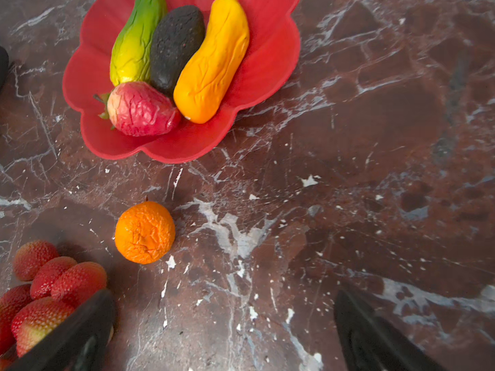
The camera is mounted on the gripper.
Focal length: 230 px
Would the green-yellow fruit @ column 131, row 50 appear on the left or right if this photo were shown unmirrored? Left.
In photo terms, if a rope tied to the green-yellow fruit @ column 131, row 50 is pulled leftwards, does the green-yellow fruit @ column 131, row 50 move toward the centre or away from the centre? Away from the centre.
